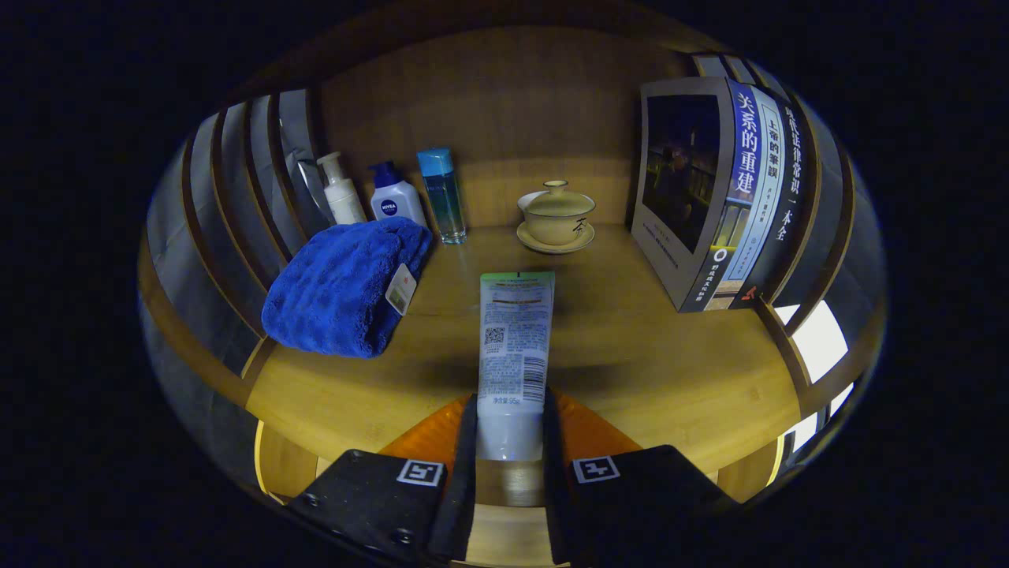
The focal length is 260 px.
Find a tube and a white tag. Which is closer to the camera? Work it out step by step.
Tube: pixel (513, 356), depth ≈ 12.3 cm
White tag: pixel (404, 285), depth ≈ 24.3 cm
Depths: 12.3 < 24.3
Answer: tube
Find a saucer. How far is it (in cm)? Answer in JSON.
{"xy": [555, 249], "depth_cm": 28.7}
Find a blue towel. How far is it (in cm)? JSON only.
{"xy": [331, 316], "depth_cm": 17.1}
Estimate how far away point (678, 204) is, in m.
0.185
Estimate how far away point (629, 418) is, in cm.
13.7
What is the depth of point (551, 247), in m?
0.291
